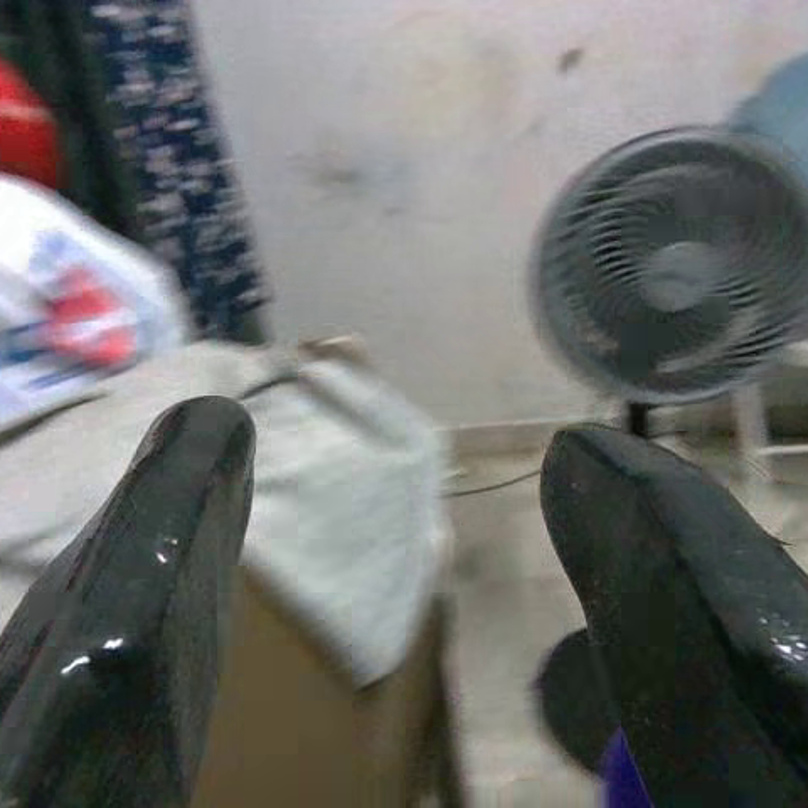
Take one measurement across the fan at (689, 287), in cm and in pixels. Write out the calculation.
Actual size: about 25.9 cm
Opposite edges: (616, 148), (740, 383)
Size in pixels = sqrt((740 - 616)^2 + (383 - 148)^2) = 266 px
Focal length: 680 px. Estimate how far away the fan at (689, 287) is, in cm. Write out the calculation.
Depth = focal length * actual size / size in pixels = 680 * 25.9 / 266 = 66.2 cm
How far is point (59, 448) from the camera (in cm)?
31.5
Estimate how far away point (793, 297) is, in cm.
63.9
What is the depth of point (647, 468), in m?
0.08
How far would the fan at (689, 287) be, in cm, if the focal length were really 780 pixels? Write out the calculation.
Depth = focal length * actual size / size in pixels = 780 * 25.9 / 266 = 75.9 cm
